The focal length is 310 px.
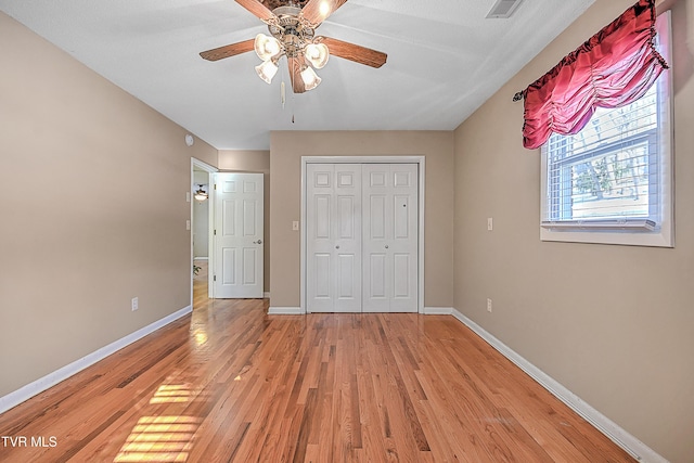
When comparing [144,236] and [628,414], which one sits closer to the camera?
[628,414]

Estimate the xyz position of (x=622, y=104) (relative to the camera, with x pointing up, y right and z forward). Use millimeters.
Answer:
(617, 1341, 1512)

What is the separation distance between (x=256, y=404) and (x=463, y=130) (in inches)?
140

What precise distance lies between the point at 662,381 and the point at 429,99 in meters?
2.71

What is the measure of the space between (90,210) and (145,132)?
3.78ft

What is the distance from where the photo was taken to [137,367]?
2.54m

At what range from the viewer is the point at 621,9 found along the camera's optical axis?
164 cm

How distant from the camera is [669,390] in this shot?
1.37 meters

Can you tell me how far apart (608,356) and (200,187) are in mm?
8816

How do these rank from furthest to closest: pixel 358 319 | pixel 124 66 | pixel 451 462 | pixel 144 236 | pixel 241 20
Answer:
1. pixel 358 319
2. pixel 144 236
3. pixel 124 66
4. pixel 241 20
5. pixel 451 462

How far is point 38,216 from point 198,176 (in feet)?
23.5

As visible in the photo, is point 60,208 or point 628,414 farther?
point 60,208

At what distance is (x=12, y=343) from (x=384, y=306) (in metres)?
3.47

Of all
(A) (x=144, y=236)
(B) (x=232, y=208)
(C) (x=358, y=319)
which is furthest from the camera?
(B) (x=232, y=208)

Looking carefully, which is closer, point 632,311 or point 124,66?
point 632,311

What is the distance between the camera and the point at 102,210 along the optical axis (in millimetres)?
2695

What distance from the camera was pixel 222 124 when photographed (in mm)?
3861

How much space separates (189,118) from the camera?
12.1 feet

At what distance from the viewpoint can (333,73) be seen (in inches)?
102

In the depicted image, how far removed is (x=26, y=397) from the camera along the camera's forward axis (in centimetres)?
203

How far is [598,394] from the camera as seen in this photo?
175cm

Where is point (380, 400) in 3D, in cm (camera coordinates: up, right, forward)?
(-110, 21, 201)

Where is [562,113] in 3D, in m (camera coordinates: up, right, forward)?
(0.74, 1.35, 1.95)
